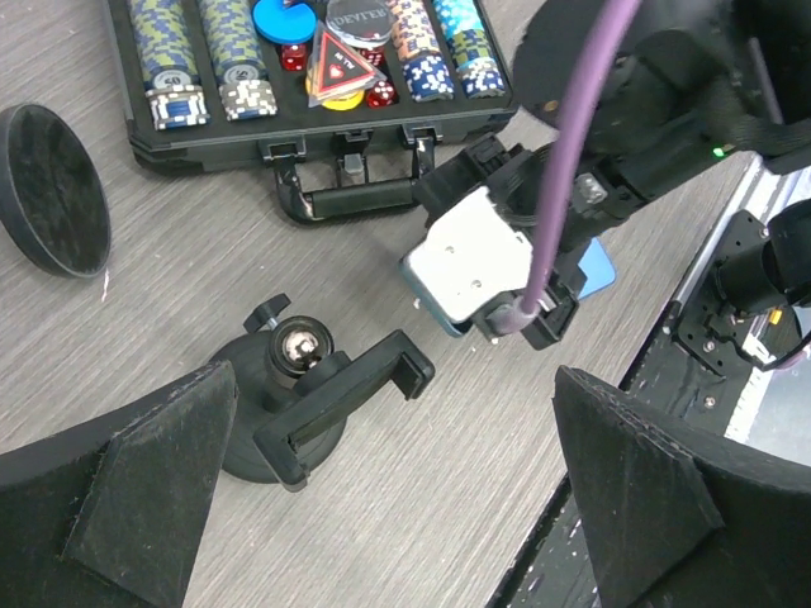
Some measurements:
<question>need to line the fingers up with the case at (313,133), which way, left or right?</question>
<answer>left</answer>
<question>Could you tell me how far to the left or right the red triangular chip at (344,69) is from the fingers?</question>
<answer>left: 4.3 cm</answer>
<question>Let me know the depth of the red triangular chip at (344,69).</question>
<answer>about 45.2 cm</answer>
